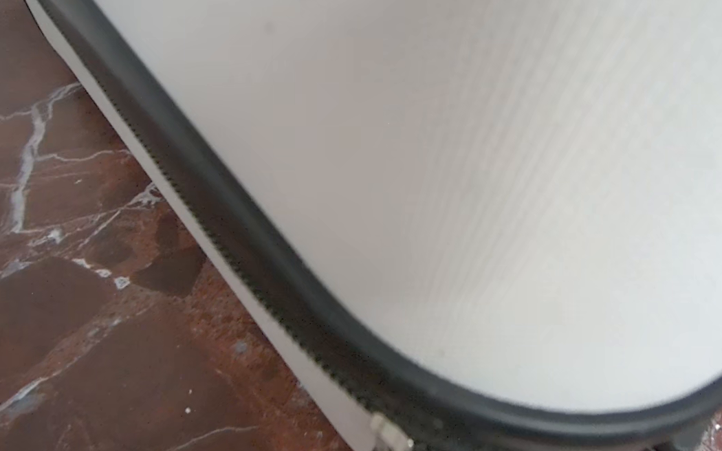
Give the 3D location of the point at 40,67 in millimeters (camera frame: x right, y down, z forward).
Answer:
(-184, -86, 285)

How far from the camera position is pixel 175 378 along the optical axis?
0.185 metres

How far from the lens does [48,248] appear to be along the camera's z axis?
0.216 metres

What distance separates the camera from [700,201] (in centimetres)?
4.5

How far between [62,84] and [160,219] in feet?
0.382

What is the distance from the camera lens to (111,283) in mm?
207

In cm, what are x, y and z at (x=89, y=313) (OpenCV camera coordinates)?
(-10.7, 3.3, 19.9)

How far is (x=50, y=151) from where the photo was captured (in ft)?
0.814

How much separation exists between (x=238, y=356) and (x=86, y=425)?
2.10 inches

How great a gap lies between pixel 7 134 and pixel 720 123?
0.302m

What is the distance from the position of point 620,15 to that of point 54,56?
0.334 metres

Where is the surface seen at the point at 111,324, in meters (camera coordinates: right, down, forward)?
(-0.098, 0.037, 0.197)

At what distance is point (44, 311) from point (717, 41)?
229 millimetres

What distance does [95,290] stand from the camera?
20.5cm

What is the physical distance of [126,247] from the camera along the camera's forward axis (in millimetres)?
218

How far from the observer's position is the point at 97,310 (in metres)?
0.200

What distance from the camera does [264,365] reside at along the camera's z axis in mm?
190
